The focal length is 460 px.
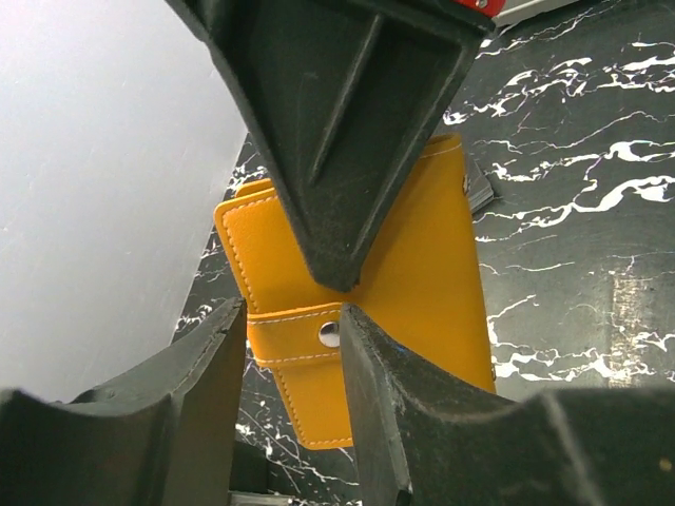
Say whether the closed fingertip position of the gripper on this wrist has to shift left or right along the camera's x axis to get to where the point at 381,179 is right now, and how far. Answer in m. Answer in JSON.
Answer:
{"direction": "right", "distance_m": 0.028}

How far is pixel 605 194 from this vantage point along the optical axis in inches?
15.30

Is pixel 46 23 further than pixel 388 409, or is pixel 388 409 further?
pixel 46 23

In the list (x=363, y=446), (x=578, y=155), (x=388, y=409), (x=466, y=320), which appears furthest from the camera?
(x=578, y=155)

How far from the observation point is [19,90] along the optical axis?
569 mm

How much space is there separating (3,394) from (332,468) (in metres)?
0.45

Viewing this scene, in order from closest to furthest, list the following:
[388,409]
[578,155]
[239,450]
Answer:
1. [388,409]
2. [578,155]
3. [239,450]

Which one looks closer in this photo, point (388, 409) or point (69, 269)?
point (388, 409)

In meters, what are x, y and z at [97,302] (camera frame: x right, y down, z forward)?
(-0.349, 0.071, 0.632)

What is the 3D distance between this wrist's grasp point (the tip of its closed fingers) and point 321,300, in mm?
12

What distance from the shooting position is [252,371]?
22.11 inches

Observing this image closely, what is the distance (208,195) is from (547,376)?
61.5 centimetres

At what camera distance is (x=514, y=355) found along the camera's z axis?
37.6cm

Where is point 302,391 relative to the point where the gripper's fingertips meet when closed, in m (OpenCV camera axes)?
(0.002, 0.032, 0.018)

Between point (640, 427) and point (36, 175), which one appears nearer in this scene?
point (640, 427)

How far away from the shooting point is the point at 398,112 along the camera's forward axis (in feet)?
0.41

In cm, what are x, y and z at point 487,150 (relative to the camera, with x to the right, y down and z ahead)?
(15.4, -10.6, 48.4)

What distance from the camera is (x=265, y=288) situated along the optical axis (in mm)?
152

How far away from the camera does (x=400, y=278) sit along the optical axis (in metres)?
0.15

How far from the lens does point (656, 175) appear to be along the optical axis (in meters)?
0.37

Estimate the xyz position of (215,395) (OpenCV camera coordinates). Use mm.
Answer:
(-26, 30, 93)

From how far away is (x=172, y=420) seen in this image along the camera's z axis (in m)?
0.06

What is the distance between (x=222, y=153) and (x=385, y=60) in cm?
75.1

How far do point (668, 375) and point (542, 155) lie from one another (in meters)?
0.22

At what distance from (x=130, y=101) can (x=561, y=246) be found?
24.94 inches

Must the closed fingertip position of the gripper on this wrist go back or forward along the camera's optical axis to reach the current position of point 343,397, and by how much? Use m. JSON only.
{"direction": "forward", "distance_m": 0.019}
